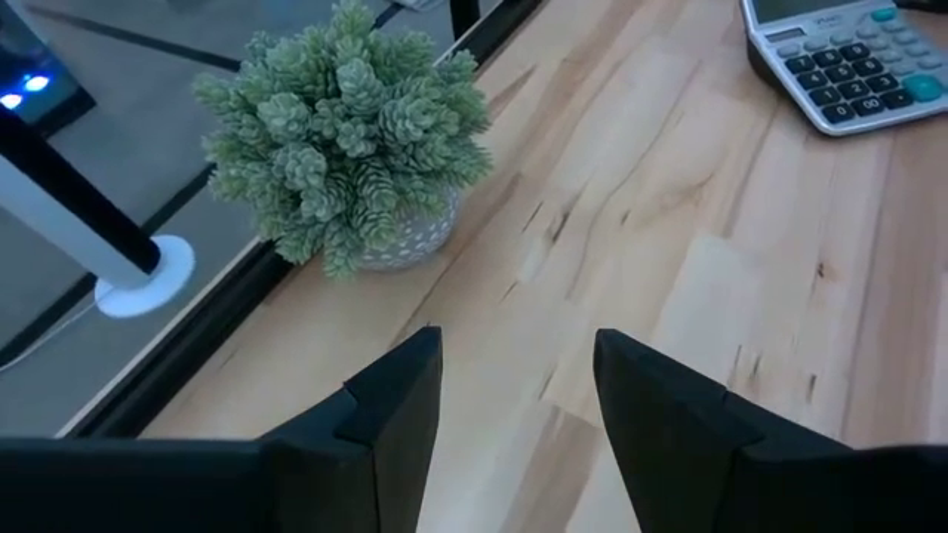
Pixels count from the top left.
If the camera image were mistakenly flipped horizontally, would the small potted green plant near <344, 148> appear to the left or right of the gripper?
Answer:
right
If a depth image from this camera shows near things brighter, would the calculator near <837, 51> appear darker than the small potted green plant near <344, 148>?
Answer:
yes
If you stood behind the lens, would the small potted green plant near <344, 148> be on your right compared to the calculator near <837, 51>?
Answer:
no
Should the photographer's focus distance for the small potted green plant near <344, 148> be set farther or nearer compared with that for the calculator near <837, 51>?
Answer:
nearer
